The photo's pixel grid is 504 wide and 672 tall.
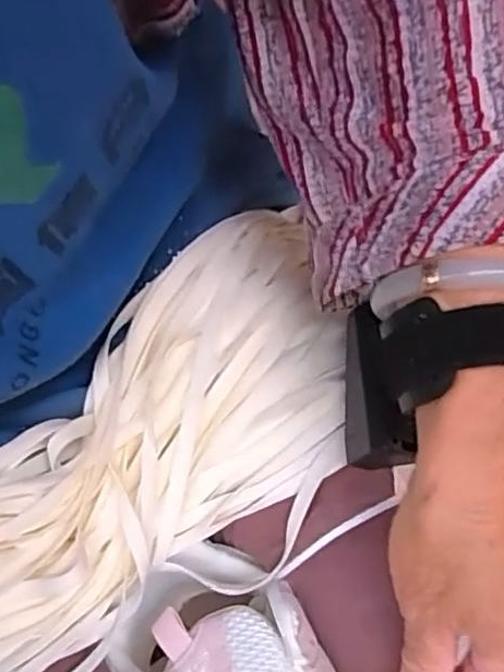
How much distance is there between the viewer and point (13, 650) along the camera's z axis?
273 millimetres

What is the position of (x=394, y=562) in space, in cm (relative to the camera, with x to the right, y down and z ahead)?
(5.5, 8.8, 24.3)

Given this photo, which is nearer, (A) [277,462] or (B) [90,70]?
(B) [90,70]

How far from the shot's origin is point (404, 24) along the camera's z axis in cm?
25.7

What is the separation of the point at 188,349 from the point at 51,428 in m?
0.075

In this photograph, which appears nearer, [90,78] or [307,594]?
[90,78]

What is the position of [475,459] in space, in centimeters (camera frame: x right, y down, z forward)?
(7.7, 4.4, 22.5)

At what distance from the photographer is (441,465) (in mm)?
228

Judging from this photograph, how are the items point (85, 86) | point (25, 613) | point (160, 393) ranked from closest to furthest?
point (85, 86)
point (25, 613)
point (160, 393)

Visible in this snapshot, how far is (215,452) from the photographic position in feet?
1.045

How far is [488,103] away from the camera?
9.76 inches

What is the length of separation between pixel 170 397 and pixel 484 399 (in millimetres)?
149

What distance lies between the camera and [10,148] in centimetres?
23.2

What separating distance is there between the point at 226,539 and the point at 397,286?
6.54 inches

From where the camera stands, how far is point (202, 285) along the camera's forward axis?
0.341 meters

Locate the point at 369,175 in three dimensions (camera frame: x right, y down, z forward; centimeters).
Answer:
(4.3, -5.5, 26.9)

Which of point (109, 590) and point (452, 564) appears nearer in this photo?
point (452, 564)

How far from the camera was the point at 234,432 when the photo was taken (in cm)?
32.0

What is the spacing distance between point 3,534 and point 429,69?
0.243 metres

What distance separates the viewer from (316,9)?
0.946ft

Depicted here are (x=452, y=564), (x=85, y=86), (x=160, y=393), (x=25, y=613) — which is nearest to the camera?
(x=452, y=564)

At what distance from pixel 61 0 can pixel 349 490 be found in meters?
0.214

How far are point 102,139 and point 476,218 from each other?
0.445 feet
